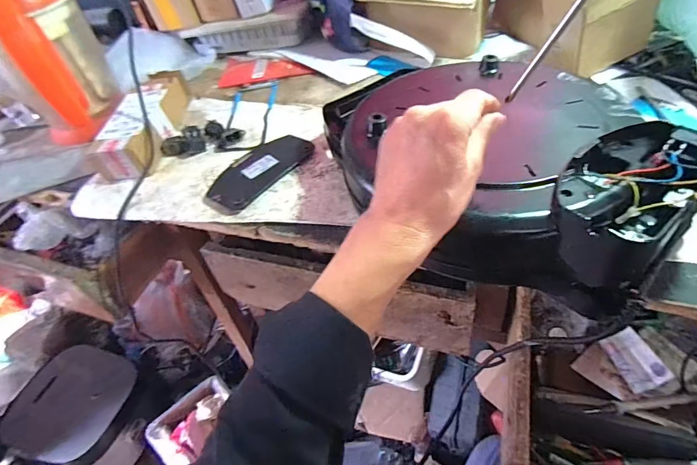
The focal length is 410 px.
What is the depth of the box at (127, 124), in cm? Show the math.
Edges: (179, 72), (105, 179)
Actual size ~ 22.4 cm
Apparent size = sqrt((179 - 105)**2 + (179 - 72)**2) = 130 px
Distance = focal length * actual size / apparent size = 410 * 22.4 / 130 = 70.6 cm
